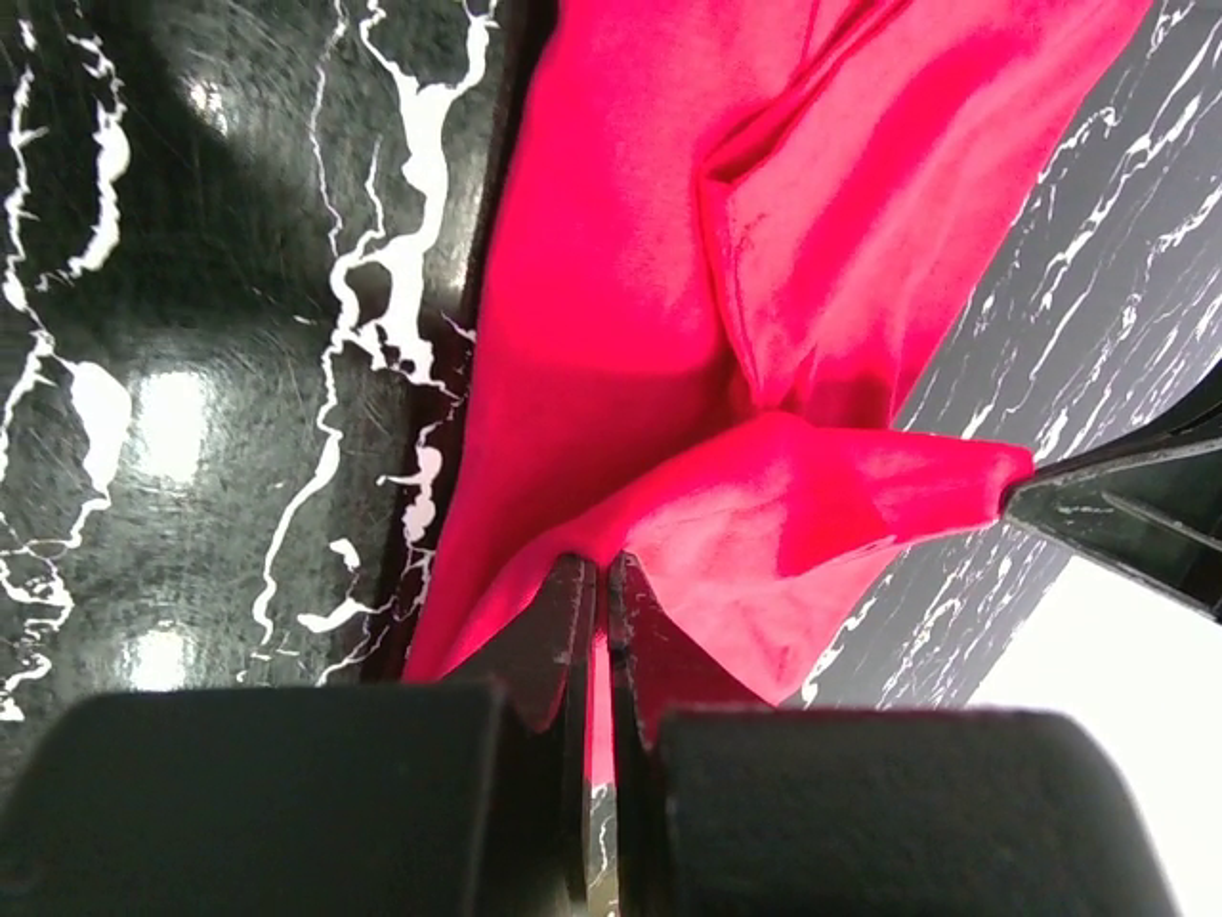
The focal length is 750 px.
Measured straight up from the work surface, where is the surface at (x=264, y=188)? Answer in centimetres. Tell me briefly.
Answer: It's 0.0 centimeters up.
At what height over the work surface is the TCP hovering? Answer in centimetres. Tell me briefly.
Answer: The drop is 5.8 centimeters.
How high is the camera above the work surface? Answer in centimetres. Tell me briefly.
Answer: The camera is at 14.3 centimeters.
